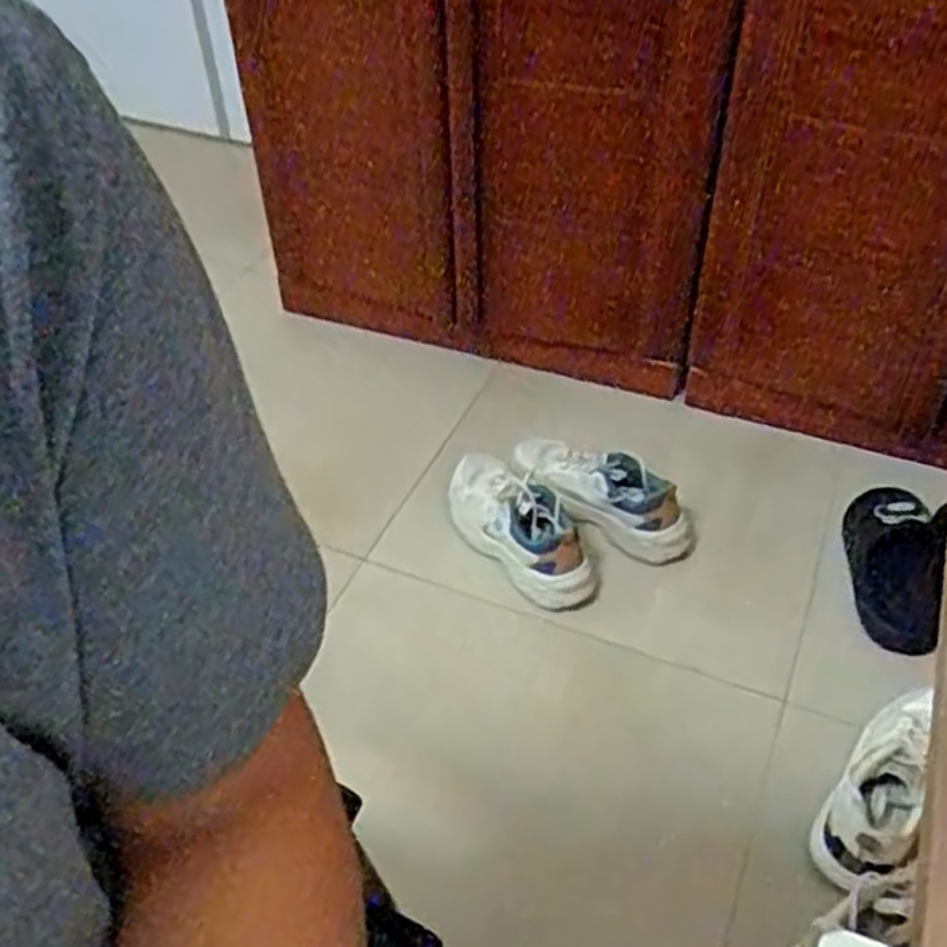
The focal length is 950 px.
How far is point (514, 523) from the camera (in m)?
1.275
